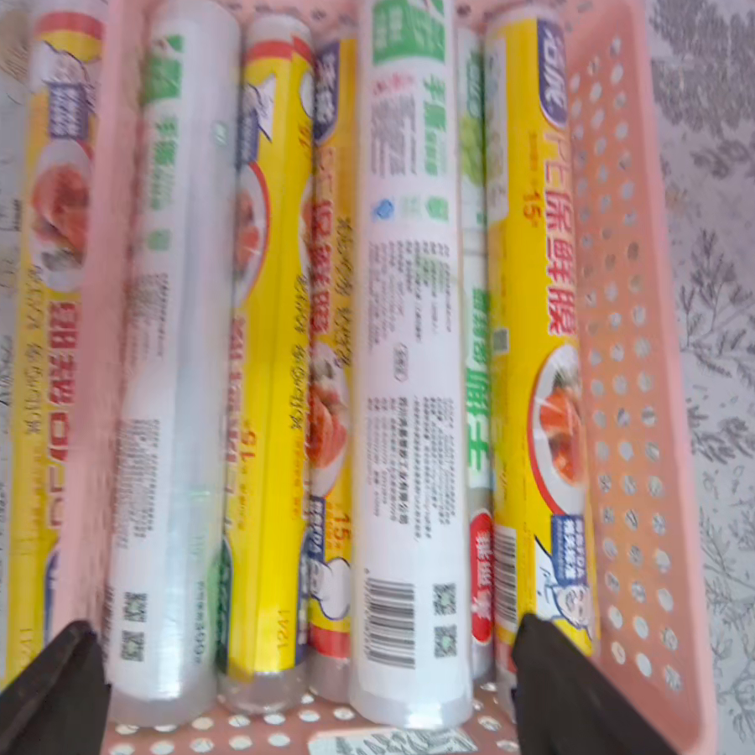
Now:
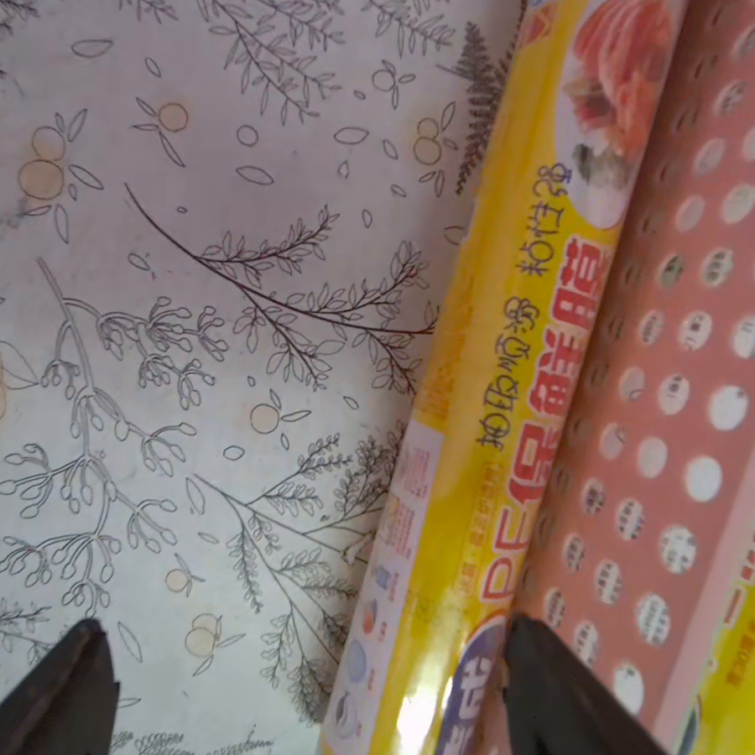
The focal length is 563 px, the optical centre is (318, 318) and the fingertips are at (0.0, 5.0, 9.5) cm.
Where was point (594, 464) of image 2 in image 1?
[102, 422]
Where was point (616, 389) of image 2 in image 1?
[103, 375]
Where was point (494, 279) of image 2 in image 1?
[18, 339]
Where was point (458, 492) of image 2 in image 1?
[21, 467]
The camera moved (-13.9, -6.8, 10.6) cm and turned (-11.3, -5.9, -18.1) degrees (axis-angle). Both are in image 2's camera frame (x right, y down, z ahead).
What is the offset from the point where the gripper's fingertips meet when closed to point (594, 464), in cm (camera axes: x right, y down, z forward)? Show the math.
Match in image 1: (102, 422)
Lens distortion: small
Corrected for the turn = (102, 422) rotated by (11.3, 5.9, 18.1) degrees = (163, 250)
Shift in x = 163 - 594 = -431 px
Pixels from centre = 163 - 318 = -155 px
Depth = (focal length * move right - pixels from centre * move ahead) / shift = (563 * (-13.9) - (-155) * 10.6) / (-431) = (-7825.7 - (-1643)) / (-431) = -6182.7 / (-431) = 14.3 cm
Right of the camera ~ 7.1 cm
Down from the camera ~ 3.5 cm
Offset = (right, down, depth) - fingertips = (7.1, 3.5, 14.3) - (0.0, 5.0, 9.5) = (7.1, -1.5, 4.8) cm
Between the fingers? no
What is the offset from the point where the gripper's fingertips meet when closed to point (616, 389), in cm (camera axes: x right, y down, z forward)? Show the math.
Match in image 1: (103, 375)
Lens distortion: small
Corrected for the turn = (103, 375) rotated by (11.3, 5.9, 18.1) degrees = (175, 206)
Shift in x = 175 - 616 = -441 px
Pixels from centre = 175 - 318 = -143 px
Depth = (focal length * move right - pixels from centre * move ahead) / shift = (563 * (-13.9) - (-143) * 10.6) / (-441) = (-7825.7 - (-1515.8)) / (-441) = -6309.9 / (-441) = 14.3 cm
Right of the camera = (x - centre x) * depth / focal length = (616 - 318) * 14.3 / 563 = 7.6 cm
Down from the camera = (y - centre y) * depth / focal length = (389 - 318) * 14.3 / 563 = 1.8 cm
Offset = (right, down, depth) - fingertips = (7.6, 1.8, 14.3) - (0.0, 5.0, 9.5) = (7.6, -3.2, 4.8) cm
Between the fingers? no
